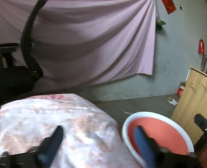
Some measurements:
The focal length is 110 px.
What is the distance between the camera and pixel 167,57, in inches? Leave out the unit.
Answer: 58.6
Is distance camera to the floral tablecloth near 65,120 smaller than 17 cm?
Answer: No
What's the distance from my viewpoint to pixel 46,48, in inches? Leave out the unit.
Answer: 31.6
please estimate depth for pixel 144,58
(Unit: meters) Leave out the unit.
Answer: 1.265
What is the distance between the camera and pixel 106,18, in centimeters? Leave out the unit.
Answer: 93.6
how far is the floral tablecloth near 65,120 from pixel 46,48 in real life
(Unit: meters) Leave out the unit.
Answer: 0.779
